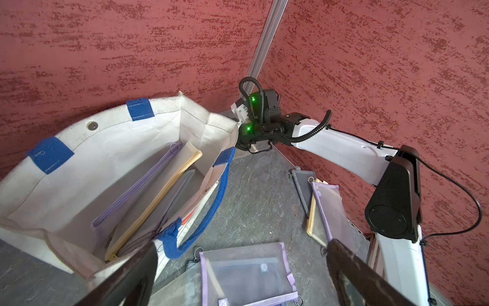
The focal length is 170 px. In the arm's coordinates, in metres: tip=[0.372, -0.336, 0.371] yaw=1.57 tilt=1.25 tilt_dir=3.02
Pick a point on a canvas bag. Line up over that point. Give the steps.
Canvas bag: at (72, 170)
Spot straight below the gripper: (183, 303)
Error right in the image ≈ -0.207 m
Error up in the image ≈ 0.128 m
Image right, in the arm's axes = (cos(yaw), sin(yaw)) = (cos(1.57), sin(1.57)) = (0.001, 1.000)
Image up, in the arm's axes = (-sin(yaw), cos(yaw)) = (-1.000, 0.001)
Move = error right × image right + error up × image up = -0.207 × (0.001, 1.000) + 0.128 × (-1.000, 0.001) = (-0.128, -0.207) m
Goal = tip + move = (0.372, -0.336) + (-0.128, -0.207) = (0.244, -0.543) m
Distance to move = √((-0.128)² + (-0.207)²) = 0.243 m
Lined up before moving (within 0.02 m)? 0.243 ≥ 0.02, so no
